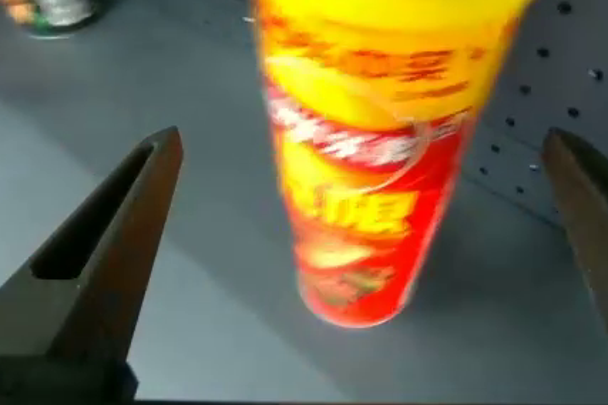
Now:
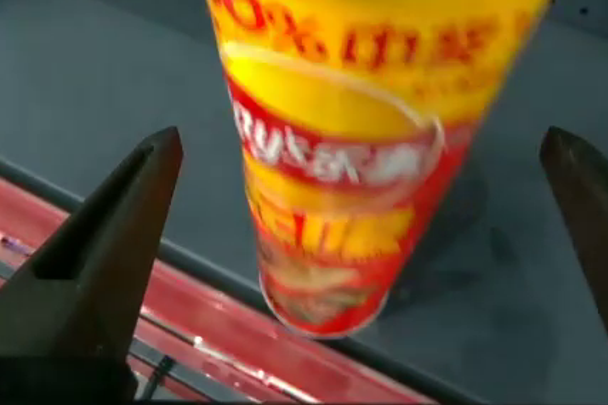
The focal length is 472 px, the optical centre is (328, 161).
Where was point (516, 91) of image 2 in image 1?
[445, 303]
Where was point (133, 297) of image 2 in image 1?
on the gripper
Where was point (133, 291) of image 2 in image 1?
on the gripper
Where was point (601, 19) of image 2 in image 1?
hidden
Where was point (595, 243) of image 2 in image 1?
on the gripper
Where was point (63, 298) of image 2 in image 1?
on the gripper
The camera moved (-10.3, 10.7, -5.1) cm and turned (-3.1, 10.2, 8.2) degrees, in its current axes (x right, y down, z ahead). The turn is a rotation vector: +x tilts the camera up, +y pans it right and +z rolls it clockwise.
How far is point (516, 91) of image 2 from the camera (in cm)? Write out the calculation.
In image 1: (445, 303)
Lens distortion: small
Without the rotation = (445, 303) rotated by (3.1, -10.2, -8.2) degrees = (374, 260)
Disparity in y = 260 - 91 = 169 px
Pixels from centre = 260 - 161 = 99 px
Depth = (focal length * move down - pixels from centre * move ahead) / disparity = (472 * 10.7 - 99 * (-5.1)) / 169 = (5050.4 - (-504.9)) / 169 = 5555.3 / 169 = 32.9 cm
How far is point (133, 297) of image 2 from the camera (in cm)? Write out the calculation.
In image 1: it moves with the camera, so can't triangulate
Estimated depth ~ 9.4 cm
